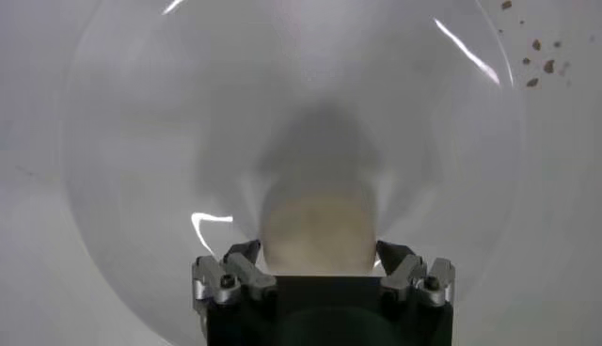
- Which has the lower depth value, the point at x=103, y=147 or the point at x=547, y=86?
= point at x=103, y=147
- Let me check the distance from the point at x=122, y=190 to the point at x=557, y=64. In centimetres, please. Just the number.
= 34.8
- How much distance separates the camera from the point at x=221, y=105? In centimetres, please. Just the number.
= 22.6
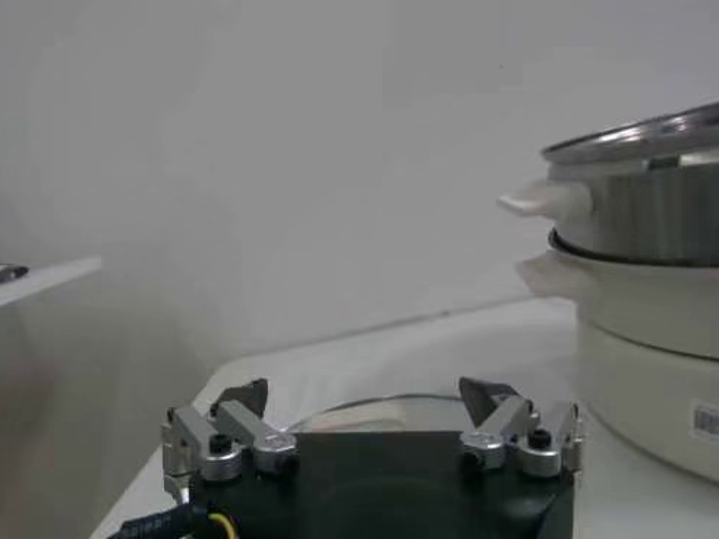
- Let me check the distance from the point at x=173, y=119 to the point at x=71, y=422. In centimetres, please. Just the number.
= 54.0
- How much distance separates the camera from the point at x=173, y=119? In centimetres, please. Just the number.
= 68.4
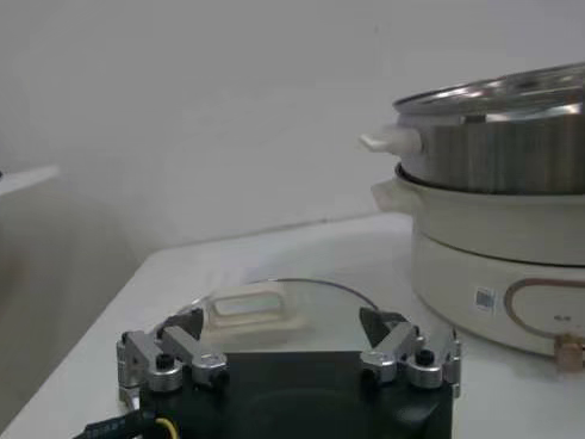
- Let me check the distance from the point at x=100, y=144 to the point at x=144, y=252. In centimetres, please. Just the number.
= 23.0
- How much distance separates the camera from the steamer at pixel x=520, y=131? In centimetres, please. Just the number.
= 28.8
